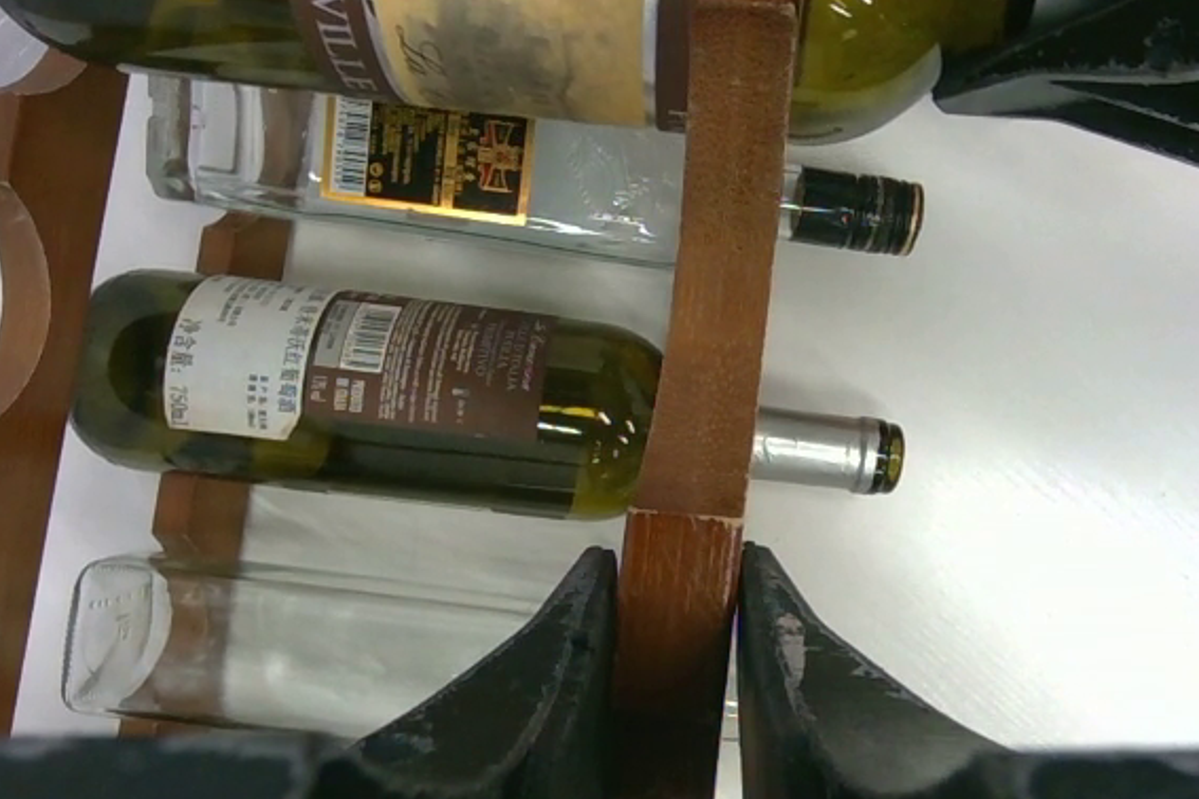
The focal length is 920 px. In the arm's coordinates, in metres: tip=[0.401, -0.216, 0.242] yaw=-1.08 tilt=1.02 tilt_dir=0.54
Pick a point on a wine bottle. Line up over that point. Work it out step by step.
Wine bottle: at (527, 28)
Where the gripper would land: (728, 568)
Offset right in the picture ≈ -0.030 m
Offset up in the picture ≈ 0.105 m
Picture right, in the arm's axes = (cos(yaw), sin(yaw)) = (cos(-1.08), sin(-1.08)) = (0.471, -0.882)
Picture up, in the arm's axes = (-sin(yaw), cos(yaw)) = (0.882, 0.471)
Move = offset right × picture right + offset up × picture up = -0.030 × (0.471, -0.882) + 0.105 × (0.882, 0.471) = (0.078, 0.076) m
New position = tip + move = (0.401, -0.216) + (0.078, 0.076) = (0.479, -0.140) m
Distance to move = √(0.078² + 0.076²) = 0.109 m
Lined up before moving (within 0.02 m)? 0.109 ≥ 0.02, so no
